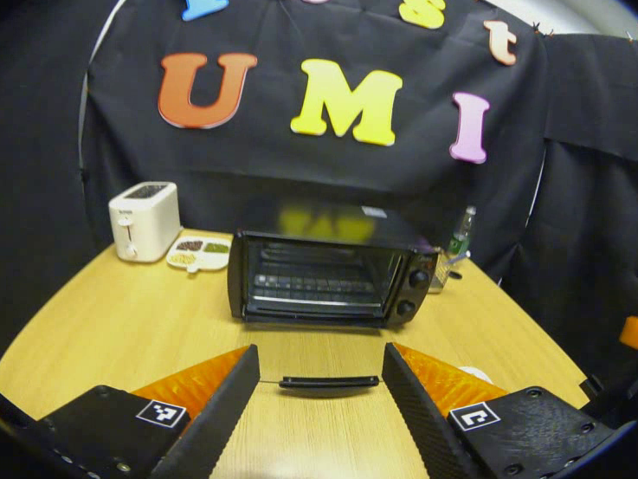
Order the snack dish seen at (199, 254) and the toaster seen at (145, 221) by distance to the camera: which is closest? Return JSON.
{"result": "toaster"}

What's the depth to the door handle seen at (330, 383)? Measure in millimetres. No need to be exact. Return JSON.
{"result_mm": 305}

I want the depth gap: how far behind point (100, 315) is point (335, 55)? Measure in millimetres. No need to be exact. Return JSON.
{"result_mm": 298}

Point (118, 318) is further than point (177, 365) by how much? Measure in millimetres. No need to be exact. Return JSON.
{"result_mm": 47}

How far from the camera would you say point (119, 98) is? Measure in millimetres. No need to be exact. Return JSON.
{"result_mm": 564}

